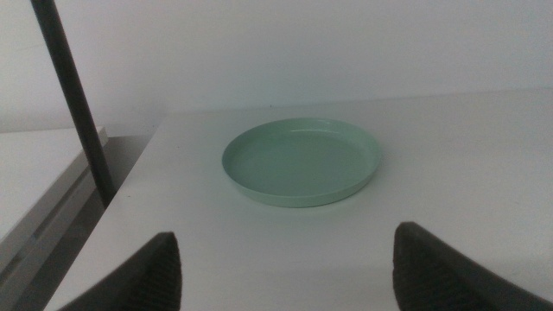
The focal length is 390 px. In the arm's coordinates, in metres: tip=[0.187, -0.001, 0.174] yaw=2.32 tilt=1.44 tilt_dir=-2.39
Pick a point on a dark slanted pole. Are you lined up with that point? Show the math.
Dark slanted pole: at (73, 100)
Where the gripper would land if lowered straight down: below the picture
Offset right in the picture ≈ -0.211 m
Offset up in the picture ≈ 0.287 m
Picture right, in the arm's axes = (cos(yaw), sin(yaw)) = (cos(2.32), sin(2.32)) = (-0.681, 0.732)
Picture up, in the arm's axes = (-sin(yaw), cos(yaw)) = (-0.732, -0.681)
Move = offset right · picture right + offset up · picture up = -0.211 · (-0.681, 0.732) + 0.287 · (-0.732, -0.681) = (-0.066, -0.350) m
Target = tip + move = (0.187, -0.001) + (-0.066, -0.350) = (0.121, -0.351) m
Length of the move = √((-0.066)² + (-0.350)²) = 0.356 m
Lined up (within 0.02 m)? 0.356 ≥ 0.02, so no
